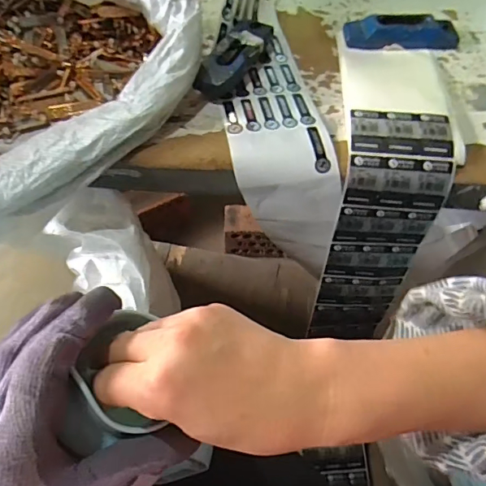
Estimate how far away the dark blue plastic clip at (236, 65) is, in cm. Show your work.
Edge pixels: (268, 24), (202, 94)
True size ≈ 10.8 cm
Apparent size = √((268 − 202)² + (94 − 24)²) = 96 px
Focal length ≈ 460 px
Distance = focal length × true size ÷ apparent size = 460 × 10.8 ÷ 96 = 51.8 cm
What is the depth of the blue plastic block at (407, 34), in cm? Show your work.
Edge pixels: (342, 32), (457, 32)
True size ≈ 13.8 cm
Apparent size = 457 − 342 = 115 px
Distance = focal length × true size ÷ apparent size = 460 × 13.8 ÷ 115 = 55.2 cm
